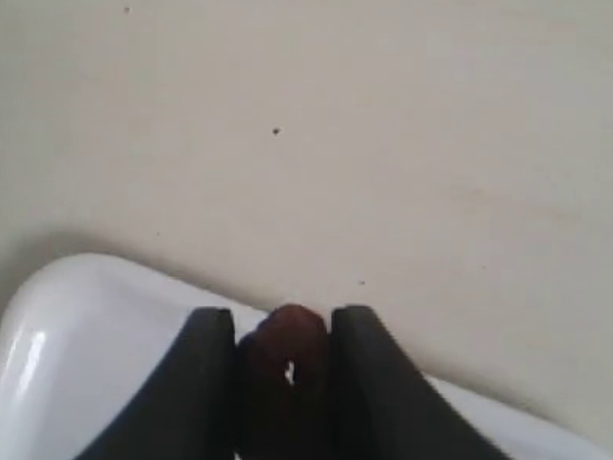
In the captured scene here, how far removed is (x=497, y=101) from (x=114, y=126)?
0.122 metres

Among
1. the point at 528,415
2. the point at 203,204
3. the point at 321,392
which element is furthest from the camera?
the point at 203,204

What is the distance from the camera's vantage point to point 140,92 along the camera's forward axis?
24.8 centimetres

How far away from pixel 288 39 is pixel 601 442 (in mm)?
143

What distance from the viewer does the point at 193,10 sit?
0.245m

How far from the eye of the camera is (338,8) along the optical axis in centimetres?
23.4

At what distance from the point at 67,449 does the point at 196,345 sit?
164 millimetres

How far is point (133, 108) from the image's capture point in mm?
248

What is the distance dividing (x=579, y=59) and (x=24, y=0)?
0.603ft

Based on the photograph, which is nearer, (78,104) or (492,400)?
(492,400)

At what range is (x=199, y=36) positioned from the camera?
0.800ft

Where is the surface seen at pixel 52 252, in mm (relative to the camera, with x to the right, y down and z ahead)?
(-84, 7, 252)

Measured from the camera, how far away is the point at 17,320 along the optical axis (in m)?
0.245

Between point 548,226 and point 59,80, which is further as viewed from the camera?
point 59,80

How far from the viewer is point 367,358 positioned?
100 millimetres

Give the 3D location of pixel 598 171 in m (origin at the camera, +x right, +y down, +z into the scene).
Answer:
(0.080, -0.016, 0.215)

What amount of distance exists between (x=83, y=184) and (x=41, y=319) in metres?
0.045

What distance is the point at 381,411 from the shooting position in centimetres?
8.8

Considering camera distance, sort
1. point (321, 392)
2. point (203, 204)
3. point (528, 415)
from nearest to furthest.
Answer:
point (321, 392) → point (528, 415) → point (203, 204)

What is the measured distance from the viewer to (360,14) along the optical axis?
0.762 ft

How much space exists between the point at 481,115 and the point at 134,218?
113 mm

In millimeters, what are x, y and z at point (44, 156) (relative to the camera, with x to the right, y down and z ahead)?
(-89, -25, 255)

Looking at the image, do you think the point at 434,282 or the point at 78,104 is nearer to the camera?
the point at 434,282
